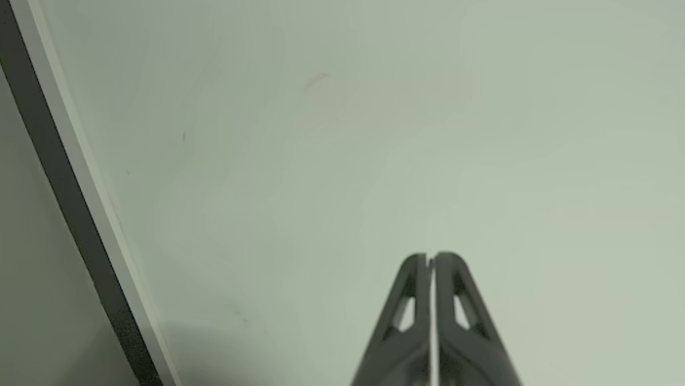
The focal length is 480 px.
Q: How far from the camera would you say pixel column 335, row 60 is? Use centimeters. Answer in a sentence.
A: Pixel column 335, row 60 is at a depth of 56.8 centimeters.
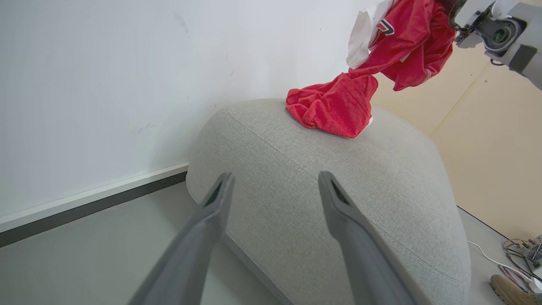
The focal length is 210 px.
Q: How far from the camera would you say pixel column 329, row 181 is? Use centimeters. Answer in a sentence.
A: Pixel column 329, row 181 is at a depth of 9.7 centimeters.
